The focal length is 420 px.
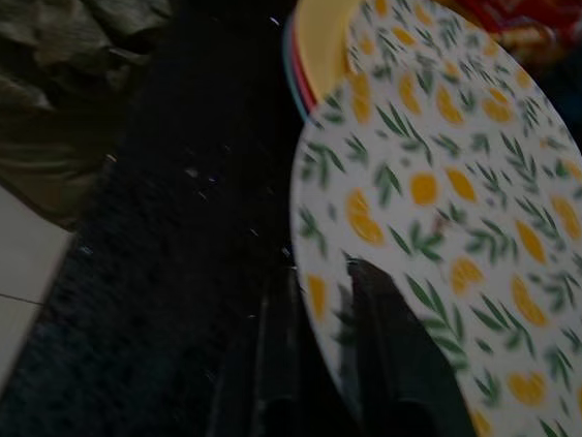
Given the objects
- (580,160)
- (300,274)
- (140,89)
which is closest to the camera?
(300,274)

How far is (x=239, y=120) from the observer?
0.174 metres

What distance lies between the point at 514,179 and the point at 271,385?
0.175 m

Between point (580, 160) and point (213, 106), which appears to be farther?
point (580, 160)

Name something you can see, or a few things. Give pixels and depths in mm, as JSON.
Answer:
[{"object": "printed plate", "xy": [457, 210], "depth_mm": 171}]

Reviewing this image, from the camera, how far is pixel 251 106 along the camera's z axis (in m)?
0.183

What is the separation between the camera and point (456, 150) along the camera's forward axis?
185 millimetres

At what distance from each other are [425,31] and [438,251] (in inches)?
6.77

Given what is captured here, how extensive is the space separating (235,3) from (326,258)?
0.542ft

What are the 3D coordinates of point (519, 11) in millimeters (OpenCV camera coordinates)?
(171, -155, 310)

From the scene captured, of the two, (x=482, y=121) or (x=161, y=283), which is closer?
(x=161, y=283)

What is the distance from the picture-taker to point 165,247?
0.131 meters

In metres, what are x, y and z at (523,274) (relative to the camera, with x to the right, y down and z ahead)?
(0.097, 0.023, 0.174)

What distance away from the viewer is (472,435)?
6.4 cm

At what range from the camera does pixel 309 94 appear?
17.9 centimetres

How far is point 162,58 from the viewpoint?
170 millimetres

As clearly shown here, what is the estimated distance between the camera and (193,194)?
0.477 feet

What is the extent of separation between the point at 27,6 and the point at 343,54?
642mm
